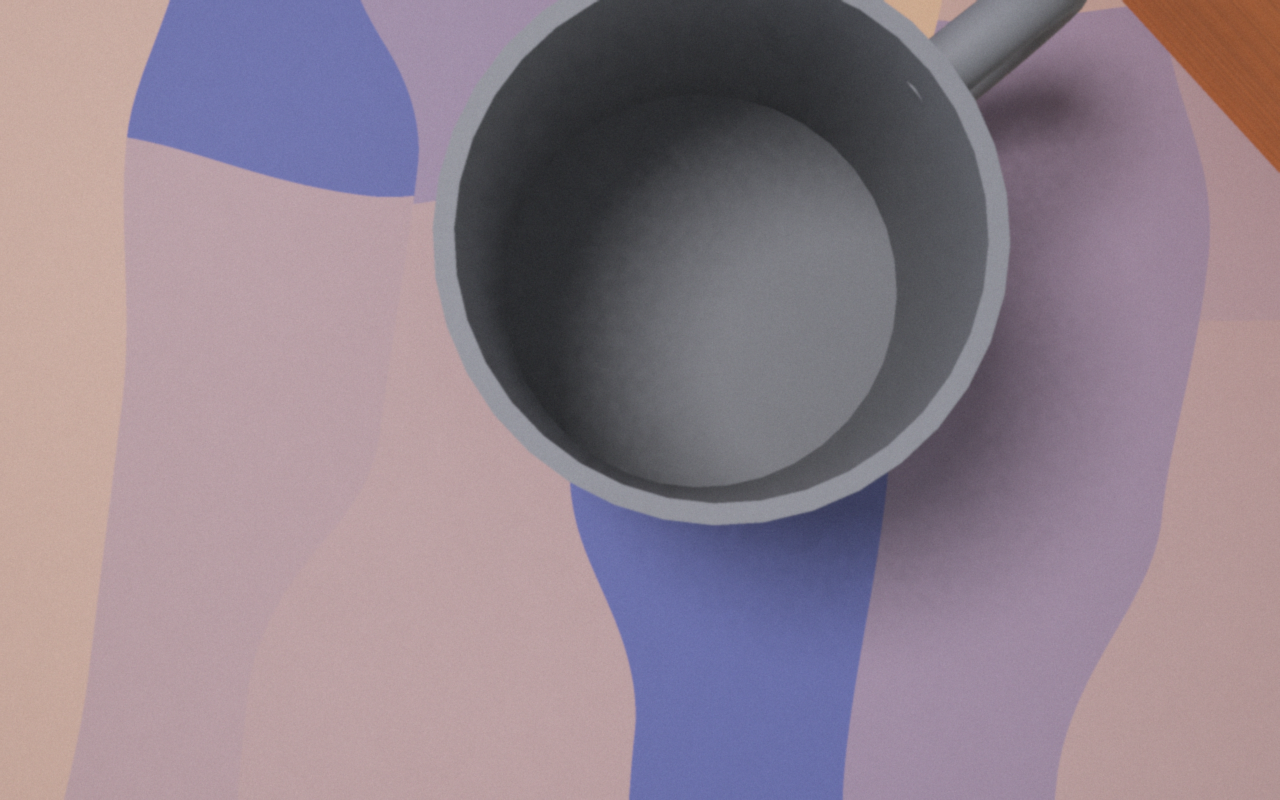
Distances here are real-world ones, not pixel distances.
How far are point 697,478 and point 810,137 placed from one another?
0.068 metres

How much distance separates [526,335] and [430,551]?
0.148 feet

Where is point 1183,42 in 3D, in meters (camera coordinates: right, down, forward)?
(0.102, -0.067, 0.274)

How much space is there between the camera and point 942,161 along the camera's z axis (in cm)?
22.1

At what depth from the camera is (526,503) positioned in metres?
0.279

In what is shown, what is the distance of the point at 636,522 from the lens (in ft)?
0.916

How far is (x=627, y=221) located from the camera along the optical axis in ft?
0.908

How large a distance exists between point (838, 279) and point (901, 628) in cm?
6.8

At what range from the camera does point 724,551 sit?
0.279 m

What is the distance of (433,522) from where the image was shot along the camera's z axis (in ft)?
0.916

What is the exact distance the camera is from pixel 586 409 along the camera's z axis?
0.276 meters

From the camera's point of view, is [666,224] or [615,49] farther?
[666,224]

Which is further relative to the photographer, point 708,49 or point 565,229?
point 565,229

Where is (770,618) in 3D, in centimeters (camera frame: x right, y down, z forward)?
(2.5, 4.2, 27.9)

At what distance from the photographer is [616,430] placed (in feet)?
0.905

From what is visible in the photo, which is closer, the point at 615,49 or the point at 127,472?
the point at 615,49

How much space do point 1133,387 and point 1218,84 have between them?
0.194 feet
